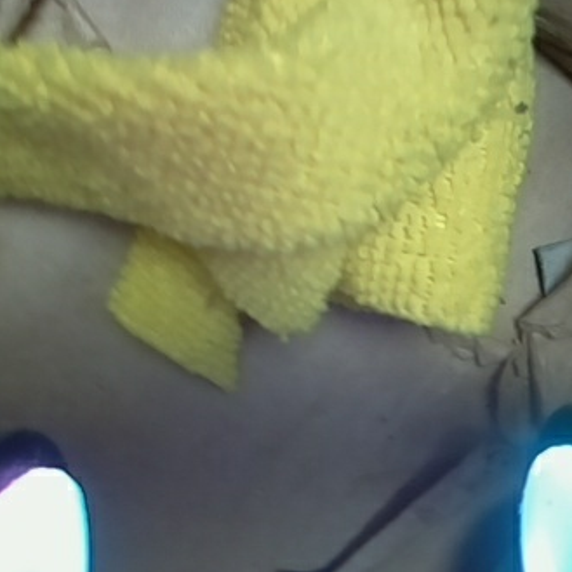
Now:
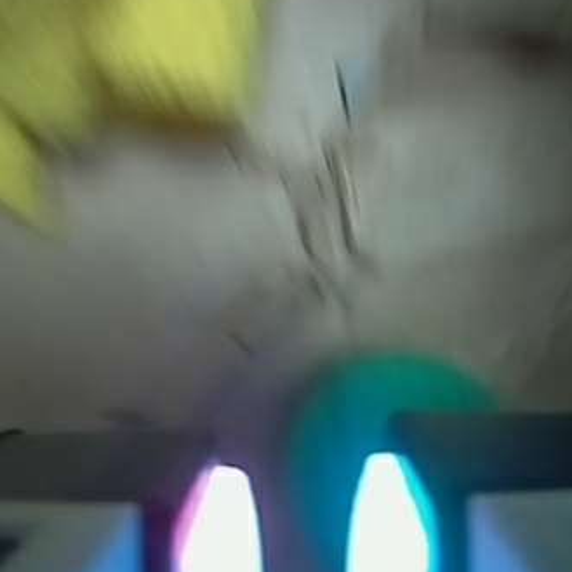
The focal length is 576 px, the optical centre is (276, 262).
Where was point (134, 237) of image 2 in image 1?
[319, 396]
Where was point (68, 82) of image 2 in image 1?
[309, 290]
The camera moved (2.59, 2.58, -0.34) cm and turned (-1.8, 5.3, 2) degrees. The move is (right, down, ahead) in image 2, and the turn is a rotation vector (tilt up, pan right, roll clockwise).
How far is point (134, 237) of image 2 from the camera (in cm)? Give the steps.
In image 1: (319, 396)
Lens distortion: small
With the camera's turn undone = (319, 396) rotated by (1.8, -5.3, -2) degrees = (270, 376)
Parallax in y = 376 - 237 = 139 px
Pixels from centre = 376 - 262 = 114 px
Depth = (focal length * move down - pixels from centre * move ahead) / parallax = (576 * 2.58 - 114 * (-0.34)) / 139 = (1486.08 - (-38.76)) / 139 = 1524.84 / 139 = 11.0 cm
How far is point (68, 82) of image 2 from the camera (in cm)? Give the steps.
In image 1: (309, 290)
Lens distortion: small
With the camera's turn undone = (309, 290) rotated by (1.8, -5.3, -2) degrees = (256, 272)
Parallax in y = 272 - 82 = 190 px
Pixels from centre = 272 - 262 = 10 px
Depth = (focal length * move down - pixels from centre * move ahead) / parallax = (576 * 2.58 - 10 * (-0.34)) / 190 = (1486.08 - (-3.4)) / 190 = 1489.48 / 190 = 7.8 cm
